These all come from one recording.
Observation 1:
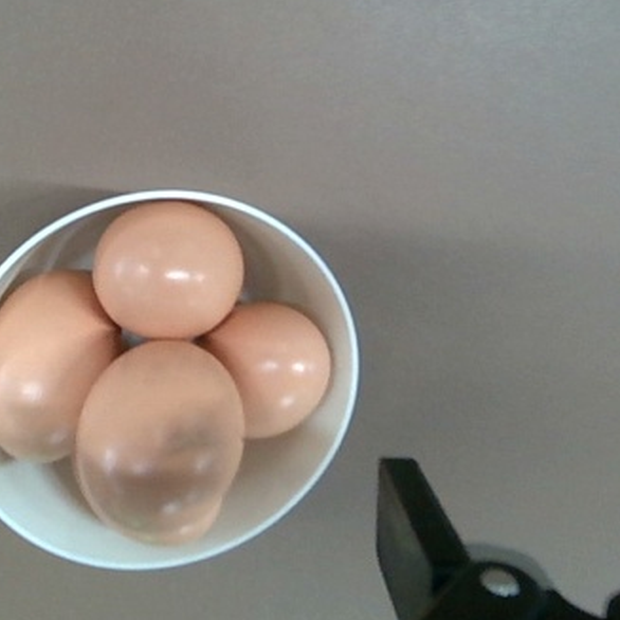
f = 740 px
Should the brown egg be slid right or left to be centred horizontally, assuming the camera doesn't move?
Right

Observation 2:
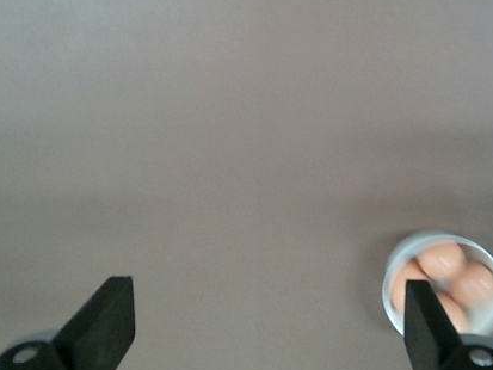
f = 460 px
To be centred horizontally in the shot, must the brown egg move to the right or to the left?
Left

